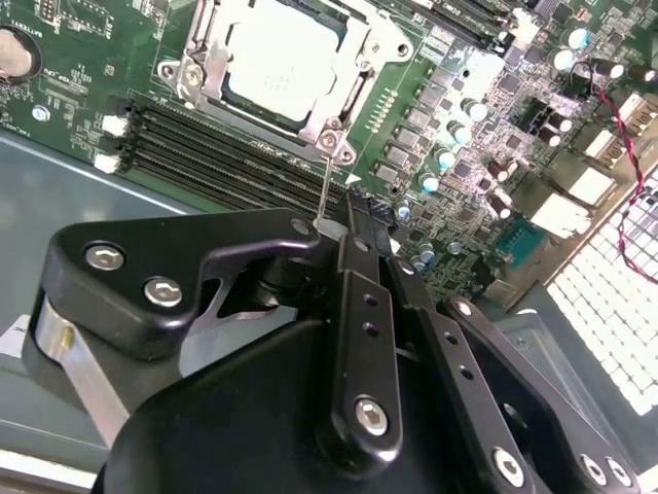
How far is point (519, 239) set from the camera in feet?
0.744

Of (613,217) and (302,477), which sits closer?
(302,477)

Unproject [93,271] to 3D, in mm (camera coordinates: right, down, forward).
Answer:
(-39, 4, 68)

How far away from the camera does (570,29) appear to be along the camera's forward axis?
0.177 meters

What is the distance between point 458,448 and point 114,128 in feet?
0.623

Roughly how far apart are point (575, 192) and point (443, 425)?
0.525 feet

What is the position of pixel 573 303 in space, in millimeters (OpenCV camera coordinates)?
(115, 27, 189)

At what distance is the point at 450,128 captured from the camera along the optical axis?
0.201 meters

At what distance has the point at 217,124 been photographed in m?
0.201

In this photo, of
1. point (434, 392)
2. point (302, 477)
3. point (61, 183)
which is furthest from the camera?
point (61, 183)

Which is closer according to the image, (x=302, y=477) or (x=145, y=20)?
(x=302, y=477)

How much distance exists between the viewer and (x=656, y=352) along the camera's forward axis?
0.477 ft

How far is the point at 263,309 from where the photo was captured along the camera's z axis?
10.9 cm

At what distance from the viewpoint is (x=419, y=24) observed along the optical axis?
0.587ft

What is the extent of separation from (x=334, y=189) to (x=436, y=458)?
163 mm

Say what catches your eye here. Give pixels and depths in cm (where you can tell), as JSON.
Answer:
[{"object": "thin wire-like lever", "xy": [325, 185]}, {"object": "motherboard socket", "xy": [211, 90], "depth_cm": 18.8}]

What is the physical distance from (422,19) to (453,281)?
14.6cm

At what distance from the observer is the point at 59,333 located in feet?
0.237
